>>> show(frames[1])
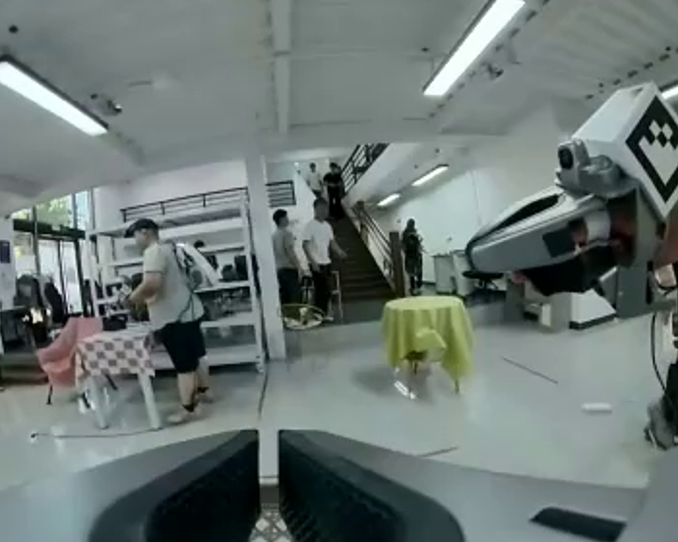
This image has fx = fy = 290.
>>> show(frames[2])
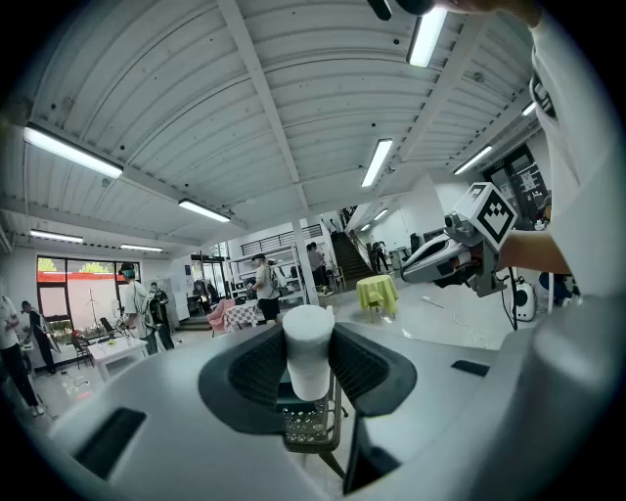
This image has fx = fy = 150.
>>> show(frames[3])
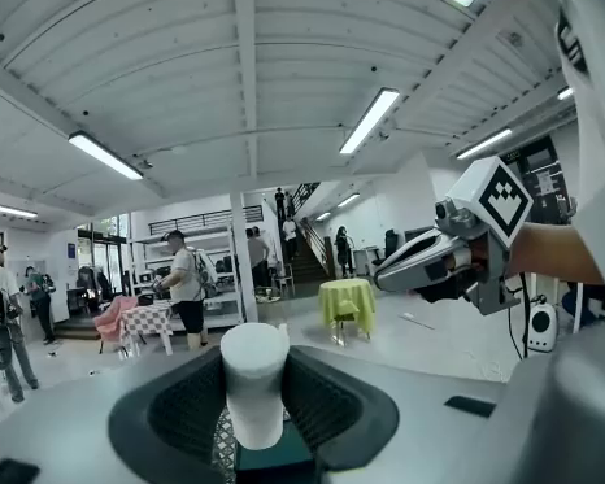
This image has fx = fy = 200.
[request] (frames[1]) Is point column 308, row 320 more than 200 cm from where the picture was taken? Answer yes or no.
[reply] Yes.
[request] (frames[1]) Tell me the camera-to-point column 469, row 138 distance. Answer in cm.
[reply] Around 394 cm.
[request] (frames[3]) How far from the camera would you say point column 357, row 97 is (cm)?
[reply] Around 208 cm.
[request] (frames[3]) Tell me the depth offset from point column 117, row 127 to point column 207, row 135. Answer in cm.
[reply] Around 77 cm.
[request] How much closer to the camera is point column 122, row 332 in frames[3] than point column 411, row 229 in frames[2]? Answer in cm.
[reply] 282 cm.
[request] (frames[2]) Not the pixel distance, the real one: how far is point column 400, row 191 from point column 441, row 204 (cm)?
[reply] Around 129 cm.
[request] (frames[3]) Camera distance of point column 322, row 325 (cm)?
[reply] Around 294 cm.
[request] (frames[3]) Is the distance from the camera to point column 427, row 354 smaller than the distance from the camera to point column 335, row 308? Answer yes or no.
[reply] Yes.
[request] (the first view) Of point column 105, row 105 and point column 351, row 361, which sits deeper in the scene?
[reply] Point column 351, row 361.
